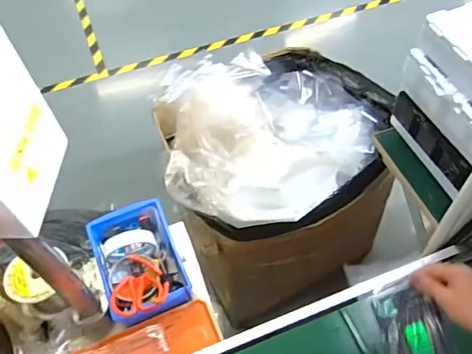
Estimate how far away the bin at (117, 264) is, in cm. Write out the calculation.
Endpoints: (117, 209), (156, 315)
Real size ≈ 20.1 cm
Size in the image = sqrt((156 - 117)^2 + (315 - 209)^2) = 113 px
Focal length ≈ 460 px
Depth = focal length * real size / size in the image = 460 * 20.1 / 113 = 81.8 cm
